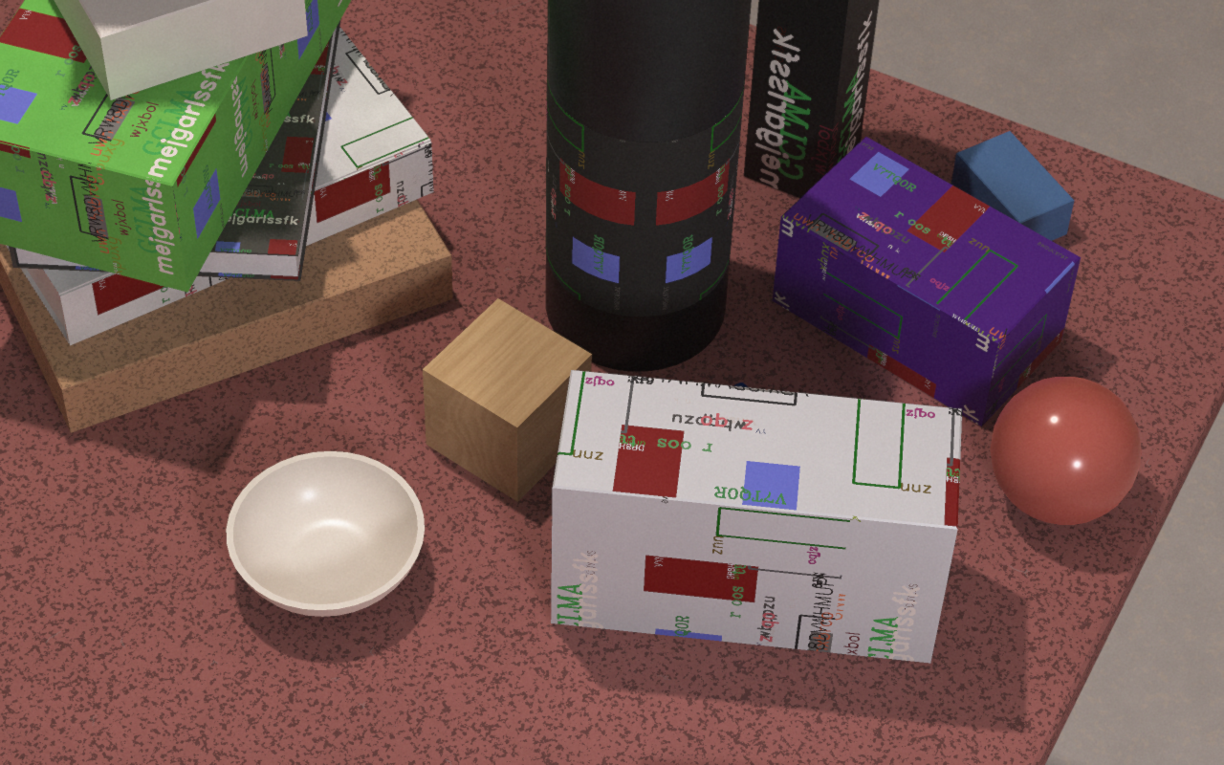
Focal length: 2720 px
**Tell me how far into the scene the surface at 948,366 sits, measured from the camera. Report lengths in cm. No need to be exact.**
127cm

**How far back from the lens is the box located at 754,515 (cm)? No need to be exact.**
113cm

**Give me the depth of the block located at 1014,185. Report lengths in cm. No need to be exact.**
135cm

**From the camera's point of view, which is nearer: the surface at 744,139 or the surface at 1067,410?**
the surface at 1067,410

**Please tell me the depth of the ball located at 1065,450 as seen from the camera. Report lengths in cm. No need to be exact.**
120cm

**Need depth of the surface at 983,384 from the camera. Report lengths in cm. No need to be exact.**
126cm

